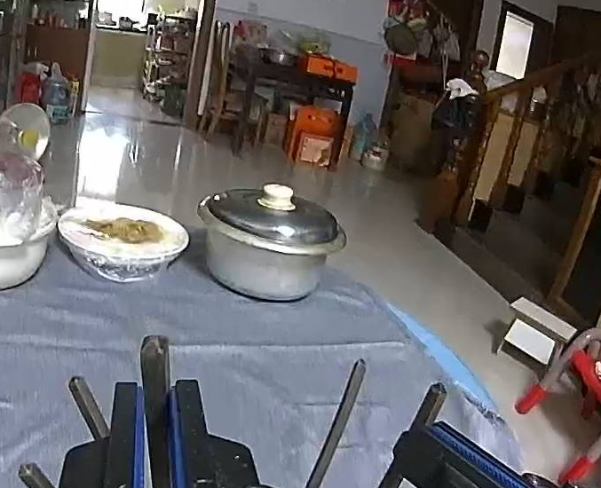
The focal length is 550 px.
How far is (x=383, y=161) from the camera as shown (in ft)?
16.133

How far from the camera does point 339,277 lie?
2.997 feet

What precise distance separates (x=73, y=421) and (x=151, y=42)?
490.7 centimetres

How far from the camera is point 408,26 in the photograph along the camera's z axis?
5045 millimetres

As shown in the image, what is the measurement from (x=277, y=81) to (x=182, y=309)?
12.761ft

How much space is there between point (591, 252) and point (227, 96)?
331.1cm

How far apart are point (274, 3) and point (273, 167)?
1.688 metres

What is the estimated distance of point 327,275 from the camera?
2.949 ft

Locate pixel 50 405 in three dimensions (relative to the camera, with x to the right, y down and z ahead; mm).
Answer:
(-225, 151, 449)

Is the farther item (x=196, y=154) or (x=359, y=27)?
(x=359, y=27)

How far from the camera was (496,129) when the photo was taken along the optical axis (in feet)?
10.810

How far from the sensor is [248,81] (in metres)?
4.297

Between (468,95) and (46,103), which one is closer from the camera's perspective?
(468,95)

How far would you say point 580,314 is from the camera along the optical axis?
89.87 inches

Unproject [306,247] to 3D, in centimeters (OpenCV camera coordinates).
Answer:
(0.9, 0.4, 73.1)

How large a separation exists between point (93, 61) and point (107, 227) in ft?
14.952

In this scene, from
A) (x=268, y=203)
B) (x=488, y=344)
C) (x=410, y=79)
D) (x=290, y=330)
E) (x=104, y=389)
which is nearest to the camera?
(x=104, y=389)

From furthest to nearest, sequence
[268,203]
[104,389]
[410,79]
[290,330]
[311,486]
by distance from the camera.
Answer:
[410,79]
[268,203]
[290,330]
[104,389]
[311,486]

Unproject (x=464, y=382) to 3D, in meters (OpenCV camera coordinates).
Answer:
(0.228, 0.179, 0.697)

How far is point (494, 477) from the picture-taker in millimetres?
161

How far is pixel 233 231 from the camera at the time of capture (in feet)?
2.357

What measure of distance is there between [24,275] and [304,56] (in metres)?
3.935

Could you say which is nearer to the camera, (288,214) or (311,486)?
(311,486)
